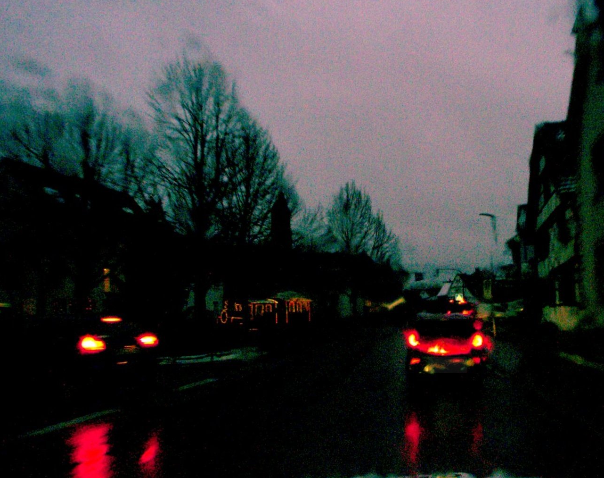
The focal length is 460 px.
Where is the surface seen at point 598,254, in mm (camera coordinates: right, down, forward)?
(7646, 261, 10586)

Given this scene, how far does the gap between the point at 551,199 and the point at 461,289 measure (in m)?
34.7

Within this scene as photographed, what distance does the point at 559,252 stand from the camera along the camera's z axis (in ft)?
51.8

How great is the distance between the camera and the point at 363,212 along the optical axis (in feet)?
129

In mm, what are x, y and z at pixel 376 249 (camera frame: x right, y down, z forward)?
(5951, 746, 36879)

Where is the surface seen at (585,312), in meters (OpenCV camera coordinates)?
(7.98, 1.94, 11.44)

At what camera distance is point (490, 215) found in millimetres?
22321

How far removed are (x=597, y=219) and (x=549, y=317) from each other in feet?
29.8

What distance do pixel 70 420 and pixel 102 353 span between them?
140cm

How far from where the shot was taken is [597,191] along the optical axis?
409 inches

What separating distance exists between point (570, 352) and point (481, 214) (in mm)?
13141

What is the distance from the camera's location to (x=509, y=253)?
1688 inches

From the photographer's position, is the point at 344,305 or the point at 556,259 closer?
the point at 556,259

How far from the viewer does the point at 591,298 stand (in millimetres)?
11114

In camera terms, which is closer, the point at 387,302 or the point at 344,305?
the point at 387,302

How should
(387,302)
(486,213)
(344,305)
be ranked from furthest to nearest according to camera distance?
(344,305) > (387,302) > (486,213)

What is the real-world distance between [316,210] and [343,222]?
10550 millimetres

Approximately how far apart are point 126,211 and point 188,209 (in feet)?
6.81

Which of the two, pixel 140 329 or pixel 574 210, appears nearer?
pixel 140 329

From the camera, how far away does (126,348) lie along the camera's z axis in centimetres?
888

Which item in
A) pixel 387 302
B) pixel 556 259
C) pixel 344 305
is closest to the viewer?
pixel 556 259

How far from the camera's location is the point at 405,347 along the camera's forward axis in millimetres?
8321

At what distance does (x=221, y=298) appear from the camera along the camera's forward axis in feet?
175
